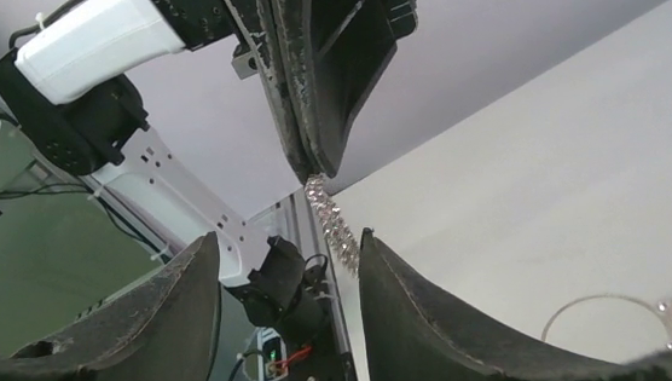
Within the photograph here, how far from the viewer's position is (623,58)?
0.73 metres

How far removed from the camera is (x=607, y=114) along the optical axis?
673 millimetres

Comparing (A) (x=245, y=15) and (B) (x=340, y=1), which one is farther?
(B) (x=340, y=1)

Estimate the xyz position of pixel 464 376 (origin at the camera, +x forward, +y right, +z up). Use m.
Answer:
(0.062, 0.015, -0.022)

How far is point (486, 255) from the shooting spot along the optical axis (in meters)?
0.62

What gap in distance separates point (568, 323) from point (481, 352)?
48.7cm

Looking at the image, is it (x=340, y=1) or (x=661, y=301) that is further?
(x=661, y=301)

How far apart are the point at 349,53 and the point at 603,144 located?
0.56 metres

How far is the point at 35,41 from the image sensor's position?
0.38 meters

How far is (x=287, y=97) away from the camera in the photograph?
0.480 ft

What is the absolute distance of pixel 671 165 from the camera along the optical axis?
0.57m

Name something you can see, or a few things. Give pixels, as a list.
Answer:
- dangling chain (330, 217)

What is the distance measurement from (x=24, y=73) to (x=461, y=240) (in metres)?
0.50

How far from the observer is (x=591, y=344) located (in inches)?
19.09

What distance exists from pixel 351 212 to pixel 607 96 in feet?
1.24

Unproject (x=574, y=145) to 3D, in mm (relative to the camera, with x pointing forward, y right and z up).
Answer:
(665, 292, 55)

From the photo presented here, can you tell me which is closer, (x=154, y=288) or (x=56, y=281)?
(x=154, y=288)

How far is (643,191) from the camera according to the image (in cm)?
56.8
